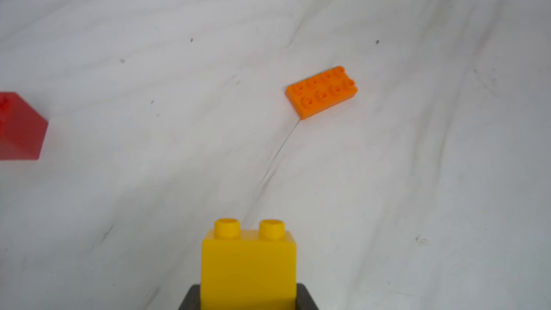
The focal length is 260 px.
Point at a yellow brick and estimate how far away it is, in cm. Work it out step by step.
Position in the image: (248, 260)
Endpoints: (200, 291), (295, 293)
Size in pixels = √((295 - 200)² + (293 - 291)²) = 95 px
Actual size ≈ 2.9 cm
Depth = focal length × actual size / size in pixels = 260 × 2.9 / 95 = 7.9 cm
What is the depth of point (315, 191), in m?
0.209
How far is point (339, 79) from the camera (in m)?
0.244
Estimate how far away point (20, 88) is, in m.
0.216
